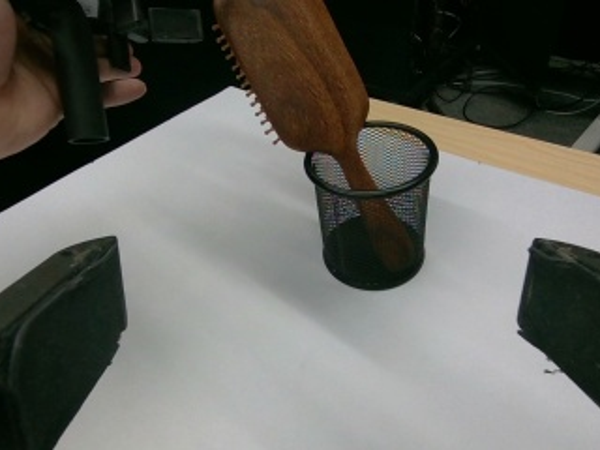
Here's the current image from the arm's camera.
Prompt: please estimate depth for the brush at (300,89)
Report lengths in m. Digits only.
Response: 0.273

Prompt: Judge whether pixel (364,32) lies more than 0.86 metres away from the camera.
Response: Yep.

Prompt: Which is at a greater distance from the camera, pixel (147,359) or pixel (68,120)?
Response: pixel (147,359)

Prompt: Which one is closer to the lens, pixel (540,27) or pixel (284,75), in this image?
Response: pixel (284,75)

